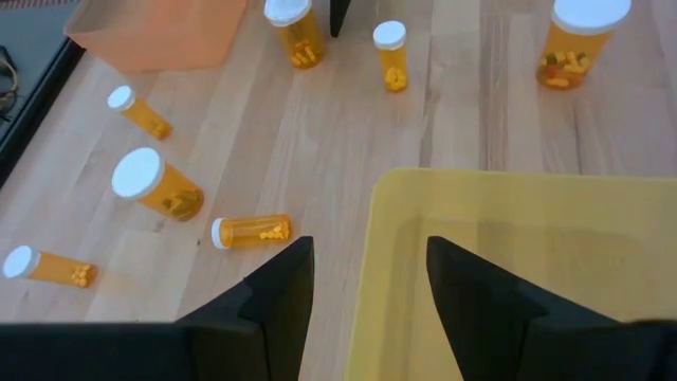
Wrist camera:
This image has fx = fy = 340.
Operator: Do you know how wide the wide white round cap seen at (391, 31) is, in millimeters?
Robot: About 26 mm
Operator: Distance, the yellow bin seen at (574, 231) to the wide white round cap seen at (391, 31), in millimeters?
Robot: About 203 mm
